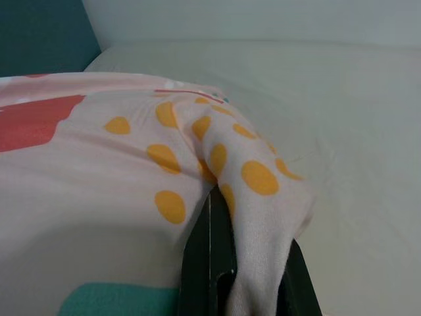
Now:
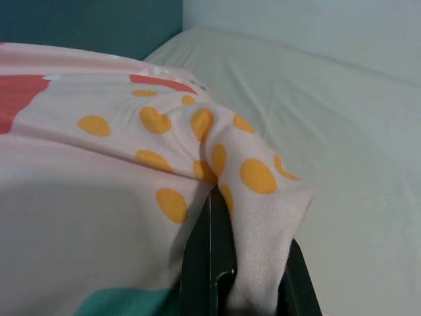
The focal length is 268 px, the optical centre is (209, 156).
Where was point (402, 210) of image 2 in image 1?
[317, 158]
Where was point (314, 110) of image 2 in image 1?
[231, 91]
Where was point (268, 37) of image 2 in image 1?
[182, 34]
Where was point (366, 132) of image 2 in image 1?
[281, 97]
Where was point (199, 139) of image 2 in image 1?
moved
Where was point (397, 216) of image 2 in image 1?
[313, 166]
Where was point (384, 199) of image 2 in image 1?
[300, 153]
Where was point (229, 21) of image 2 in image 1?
[140, 30]
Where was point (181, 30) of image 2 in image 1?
[98, 51]
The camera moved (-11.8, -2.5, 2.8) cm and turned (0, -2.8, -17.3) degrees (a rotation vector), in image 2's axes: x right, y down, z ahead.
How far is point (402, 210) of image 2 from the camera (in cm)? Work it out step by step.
Match in image 1: (317, 158)
Lens distortion: small
Without the rotation = (317, 158) rotated by (0, 2.8, 17.3) degrees = (327, 193)
Shift in x = 327 - 402 = -75 px
Pixels from centre = 327 - 209 = 118 px
Depth = (focal length · move right - pixels from centre · move ahead) / shift = (268 · (-11.8) - 118 · 2.8) / (-75) = (-3162.4 - 330.4) / (-75) = -3492.8 / (-75) = 46.6 cm
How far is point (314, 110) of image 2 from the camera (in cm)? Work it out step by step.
Match in image 1: (231, 91)
Lens distortion: small
Without the rotation = (231, 91) rotated by (0, 2.8, 17.3) degrees = (263, 102)
Shift in x = 263 - 314 = -51 px
Pixels from centre = 263 - 209 = 54 px
Depth = (focal length · move right - pixels from centre · move ahead) / shift = (268 · (-11.8) - 54 · 2.8) / (-51) = (-3162.4 - 151.2) / (-51) = -3313.6 / (-51) = 65.0 cm
